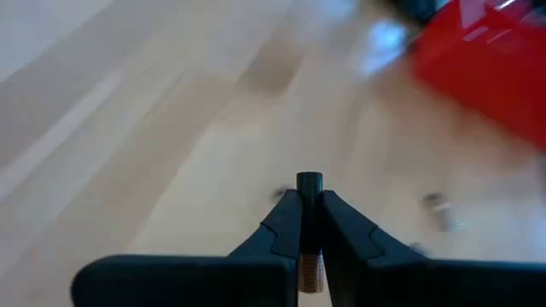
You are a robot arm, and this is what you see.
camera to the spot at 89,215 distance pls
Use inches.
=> It's roughly 7.3 inches from the lens.
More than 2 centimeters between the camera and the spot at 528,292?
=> yes
